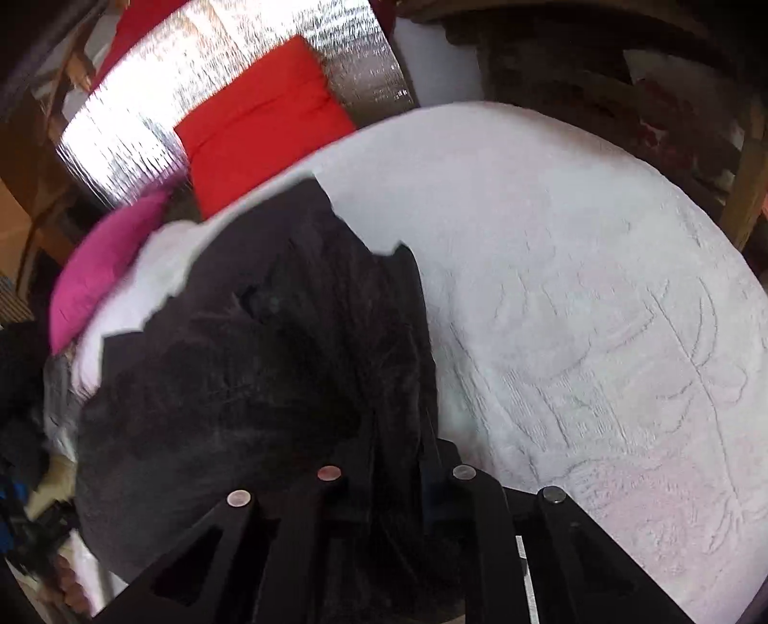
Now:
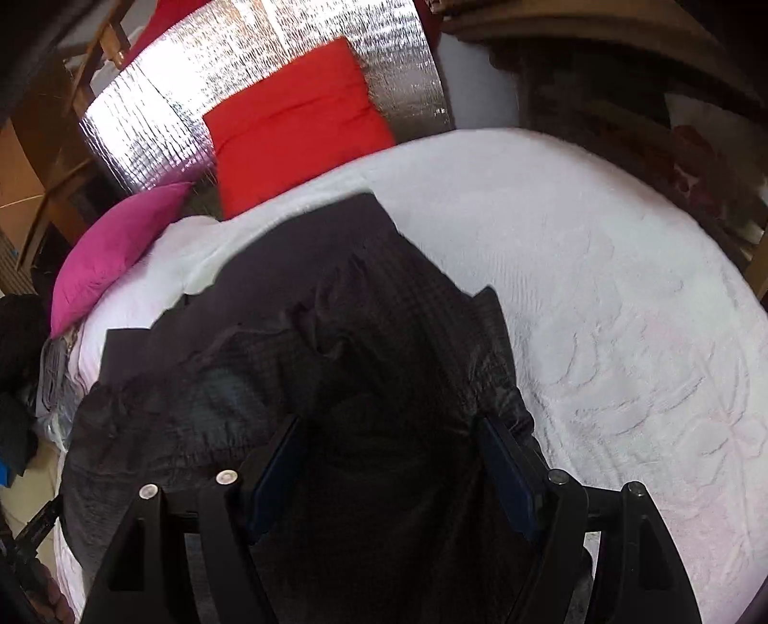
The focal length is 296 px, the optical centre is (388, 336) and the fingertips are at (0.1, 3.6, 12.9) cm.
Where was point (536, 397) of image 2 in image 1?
[460, 343]
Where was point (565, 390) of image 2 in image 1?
[490, 334]
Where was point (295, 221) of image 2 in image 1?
[249, 215]
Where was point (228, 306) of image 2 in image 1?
[197, 299]
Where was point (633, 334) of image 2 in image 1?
[566, 276]
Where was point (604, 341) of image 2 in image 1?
[534, 284]
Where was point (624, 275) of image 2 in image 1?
[561, 221]
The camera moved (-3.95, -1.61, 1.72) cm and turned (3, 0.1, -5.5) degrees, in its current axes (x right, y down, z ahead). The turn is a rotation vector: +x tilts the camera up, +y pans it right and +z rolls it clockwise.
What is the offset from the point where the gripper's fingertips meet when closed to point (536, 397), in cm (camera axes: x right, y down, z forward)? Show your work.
Match in image 1: (460, 343)
Lens distortion: too large to triangulate
Estimated depth ≈ 13.9 cm
Right of the camera ≈ 7.7 cm
Down from the camera ≈ 3.2 cm
From the fingertips = (right, down, depth) − fingertips = (7.7, 3.2, 13.9) − (0.1, 3.6, 12.9) = (7.6, -0.4, 1.0) cm
Between the fingers? no
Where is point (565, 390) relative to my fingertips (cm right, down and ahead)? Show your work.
Match in image 1: (490, 334)
Lens distortion: too large to triangulate
Estimated depth ≈ 13.5 cm
Right of the camera ≈ 9.4 cm
Down from the camera ≈ 2.8 cm
From the fingertips = (right, down, depth) − fingertips = (9.4, 2.8, 13.5) − (0.1, 3.6, 12.9) = (9.3, -0.8, 0.6) cm
Between the fingers? no
